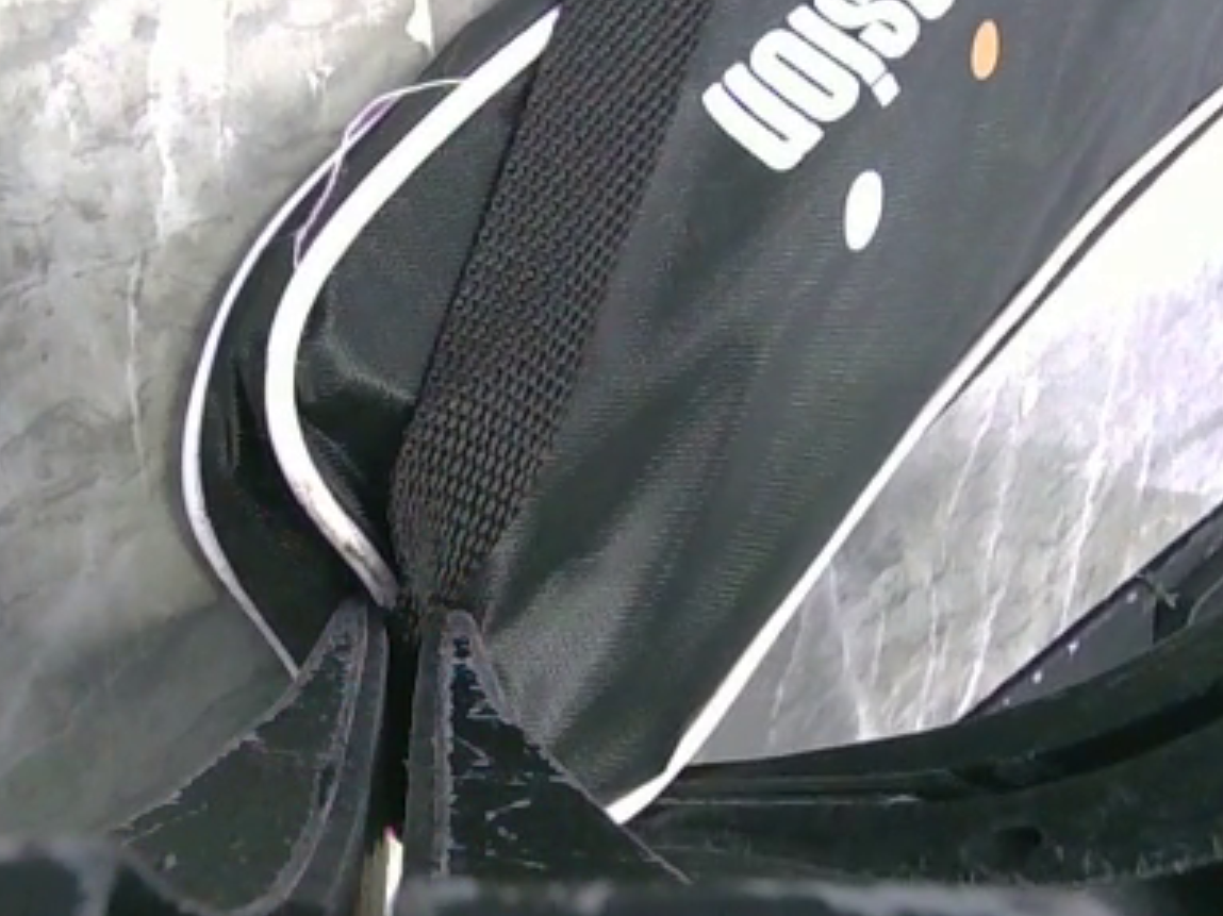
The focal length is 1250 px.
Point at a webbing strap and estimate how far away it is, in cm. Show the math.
Pixel: (554, 193)
Opposite edges: (506, 154), (641, 204)
Apparent size = √((641 − 506)² + (204 − 154)²) = 144 px
Real size ≈ 2.0 cm
Distance = focal length × real size / apparent size = 1250 × 2.0 / 144 = 17.4 cm
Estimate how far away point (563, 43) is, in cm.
16.4
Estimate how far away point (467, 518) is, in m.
0.15
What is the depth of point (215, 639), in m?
0.16
